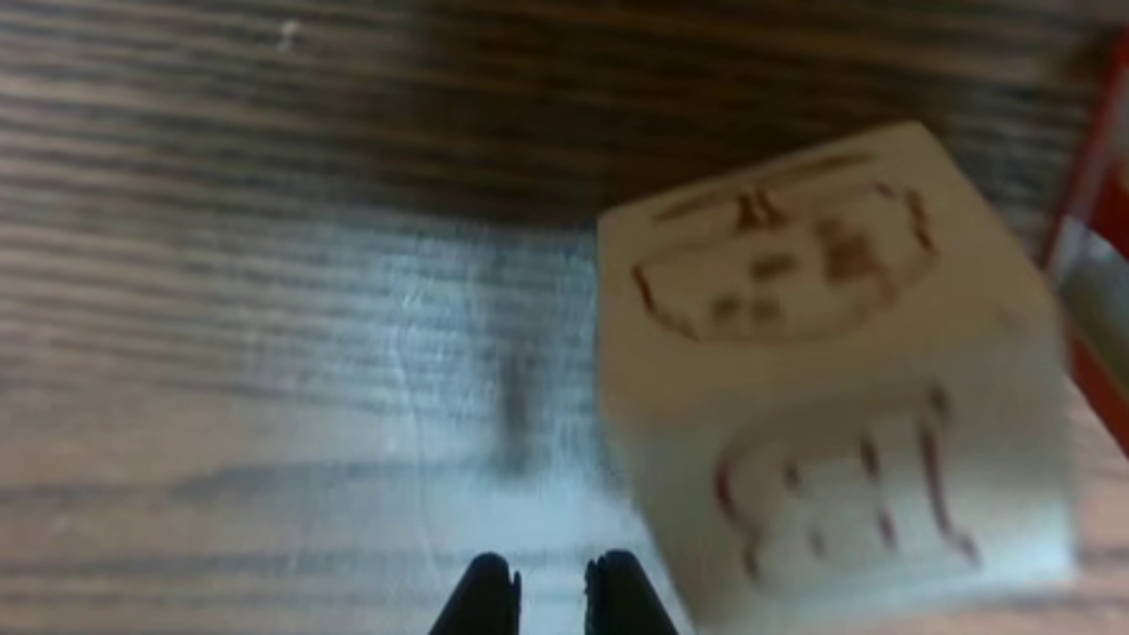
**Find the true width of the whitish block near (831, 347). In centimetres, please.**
Around 2.9 cm

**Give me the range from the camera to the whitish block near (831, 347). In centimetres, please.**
Around 5.4 cm

